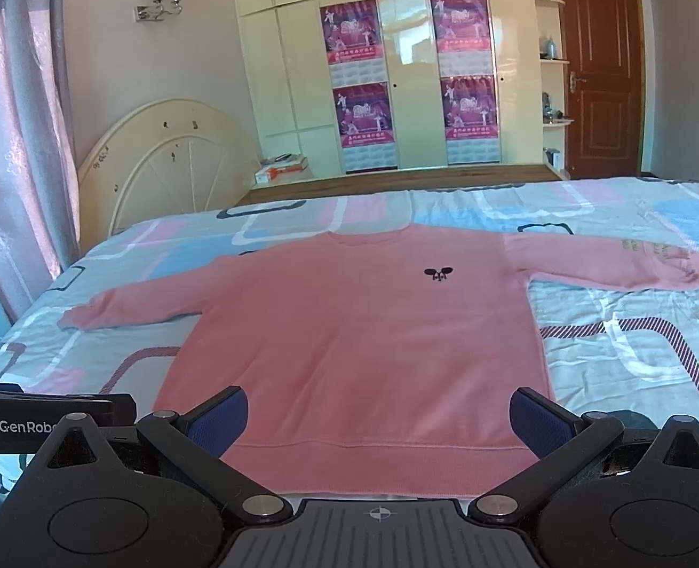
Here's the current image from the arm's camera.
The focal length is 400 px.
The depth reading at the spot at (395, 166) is 283 centimeters.
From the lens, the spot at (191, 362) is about 52 centimeters away.
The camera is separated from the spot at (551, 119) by 265 centimeters.
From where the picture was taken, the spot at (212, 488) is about 6 centimeters away.
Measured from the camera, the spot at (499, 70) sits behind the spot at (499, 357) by 193 centimeters.
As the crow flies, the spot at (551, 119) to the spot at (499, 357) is 297 centimeters.
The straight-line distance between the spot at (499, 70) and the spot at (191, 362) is 275 centimeters.
